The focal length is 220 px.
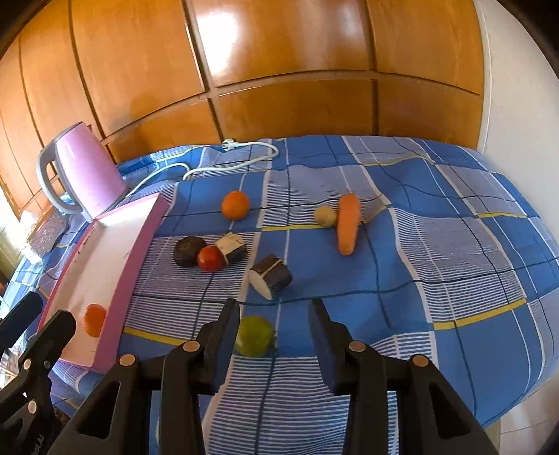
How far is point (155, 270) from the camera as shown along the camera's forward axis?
9.50 inches

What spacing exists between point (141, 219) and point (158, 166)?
26.0cm

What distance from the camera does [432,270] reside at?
7.19 inches

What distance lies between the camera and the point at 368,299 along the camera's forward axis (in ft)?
0.558

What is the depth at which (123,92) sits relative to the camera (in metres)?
0.396

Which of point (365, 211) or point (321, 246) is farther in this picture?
point (365, 211)

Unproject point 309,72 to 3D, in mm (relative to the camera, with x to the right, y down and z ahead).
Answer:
(70, -351, 401)

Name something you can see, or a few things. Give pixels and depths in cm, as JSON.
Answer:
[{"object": "blue checked cloth", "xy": [439, 246], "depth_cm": 20.5}]

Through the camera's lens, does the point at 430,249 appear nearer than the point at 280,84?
Yes

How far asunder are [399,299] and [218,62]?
0.549 m

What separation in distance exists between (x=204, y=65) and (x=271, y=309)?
0.522 metres

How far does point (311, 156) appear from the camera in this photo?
0.405 meters

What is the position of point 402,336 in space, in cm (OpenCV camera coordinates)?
(9.1, 7.7, 12.8)

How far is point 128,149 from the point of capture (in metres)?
0.514

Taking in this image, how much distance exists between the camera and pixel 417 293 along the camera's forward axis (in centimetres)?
15.9

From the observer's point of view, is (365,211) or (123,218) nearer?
(365,211)

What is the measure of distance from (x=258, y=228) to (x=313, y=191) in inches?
4.08

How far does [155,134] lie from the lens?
493 millimetres
